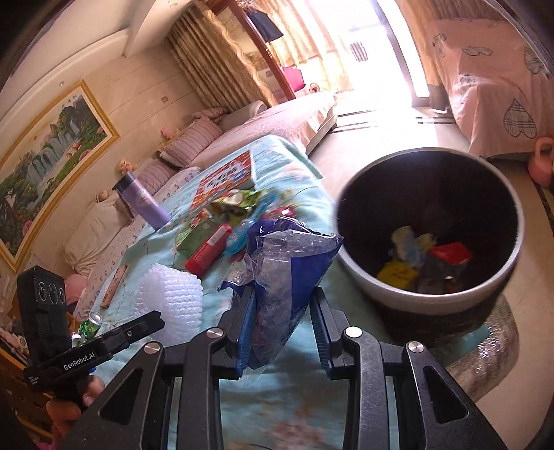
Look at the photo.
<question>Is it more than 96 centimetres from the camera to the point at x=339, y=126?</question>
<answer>Yes</answer>
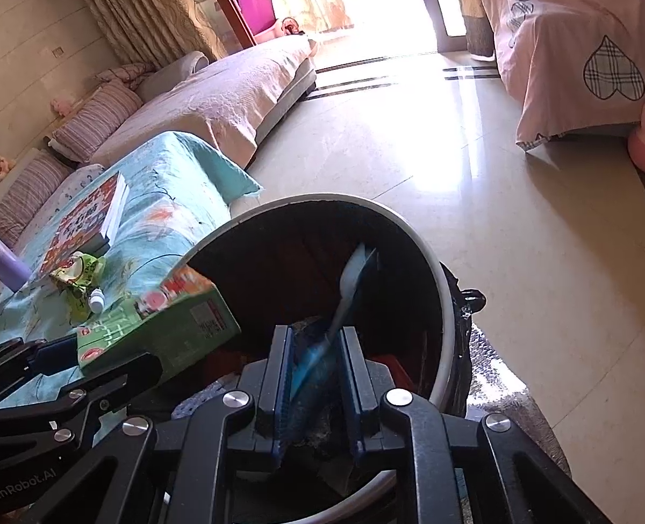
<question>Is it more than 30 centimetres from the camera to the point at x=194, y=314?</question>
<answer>No</answer>
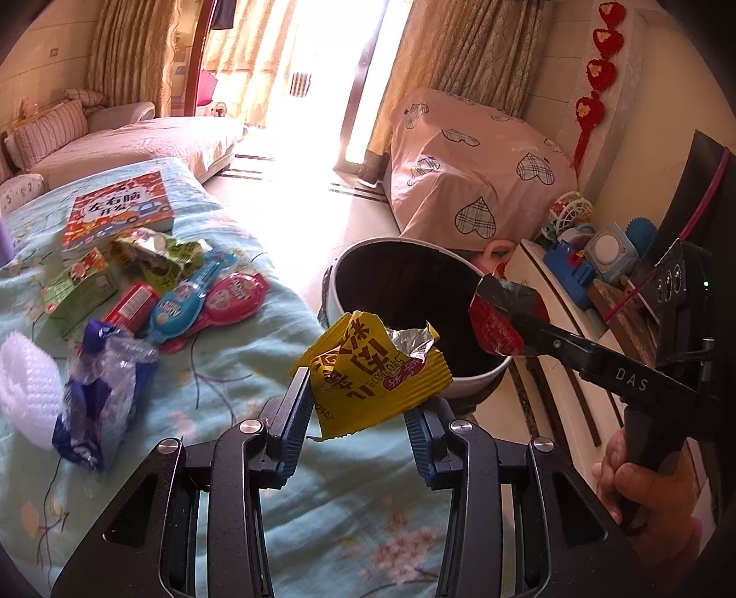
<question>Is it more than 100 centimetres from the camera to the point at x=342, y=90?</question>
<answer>Yes</answer>
